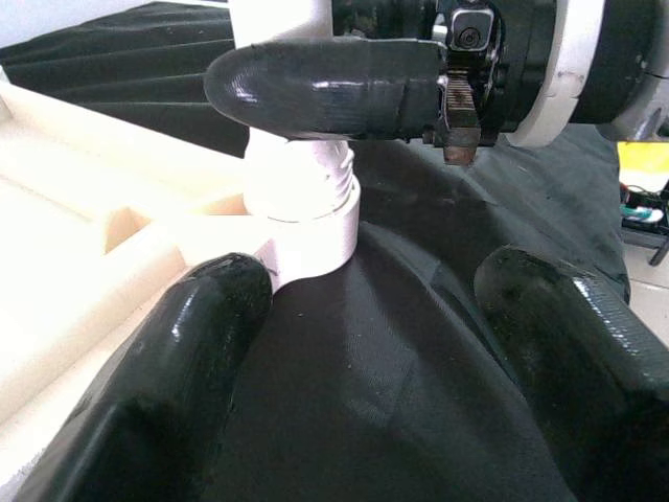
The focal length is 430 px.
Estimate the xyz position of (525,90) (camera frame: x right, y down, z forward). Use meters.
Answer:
(0.055, -0.045, 0.123)

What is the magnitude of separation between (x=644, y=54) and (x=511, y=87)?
34 mm

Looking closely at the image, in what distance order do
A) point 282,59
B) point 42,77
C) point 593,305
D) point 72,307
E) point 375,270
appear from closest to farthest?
point 593,305 < point 282,59 < point 72,307 < point 375,270 < point 42,77

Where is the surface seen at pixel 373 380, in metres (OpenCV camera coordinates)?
(0.015, 0.056, 0.176)

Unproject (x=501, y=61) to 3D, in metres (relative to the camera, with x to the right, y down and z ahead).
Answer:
(0.046, -0.052, 0.118)

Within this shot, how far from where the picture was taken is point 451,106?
120 millimetres

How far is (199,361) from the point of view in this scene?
0.211ft

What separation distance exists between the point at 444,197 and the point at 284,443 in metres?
0.177

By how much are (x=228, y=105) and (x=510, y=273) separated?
0.089 metres

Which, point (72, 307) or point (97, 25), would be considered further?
point (97, 25)

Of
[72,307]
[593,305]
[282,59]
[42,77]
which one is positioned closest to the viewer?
[593,305]

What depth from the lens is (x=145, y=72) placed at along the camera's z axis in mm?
445

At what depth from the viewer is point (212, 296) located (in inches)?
2.94

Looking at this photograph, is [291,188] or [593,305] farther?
[291,188]

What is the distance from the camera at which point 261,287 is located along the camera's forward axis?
9.3cm

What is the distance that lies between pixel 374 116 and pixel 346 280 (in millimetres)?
110

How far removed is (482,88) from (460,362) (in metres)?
0.111

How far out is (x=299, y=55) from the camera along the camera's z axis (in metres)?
0.116

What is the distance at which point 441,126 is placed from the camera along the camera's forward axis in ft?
0.403

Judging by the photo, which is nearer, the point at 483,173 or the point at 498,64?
the point at 498,64

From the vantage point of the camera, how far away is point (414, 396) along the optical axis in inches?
6.70

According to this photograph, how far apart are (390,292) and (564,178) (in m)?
0.171

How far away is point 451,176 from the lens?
0.286 meters
